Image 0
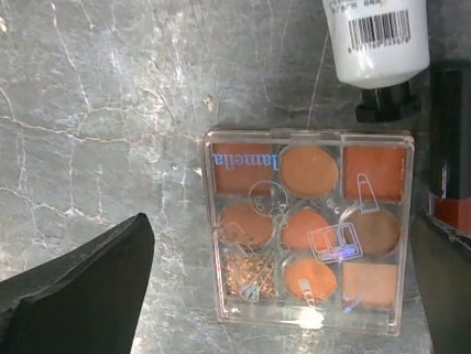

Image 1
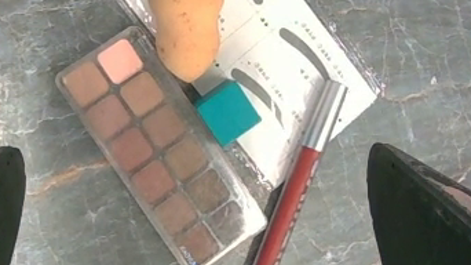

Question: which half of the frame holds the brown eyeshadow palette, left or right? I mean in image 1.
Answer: left

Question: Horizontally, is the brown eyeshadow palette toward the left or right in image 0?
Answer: right

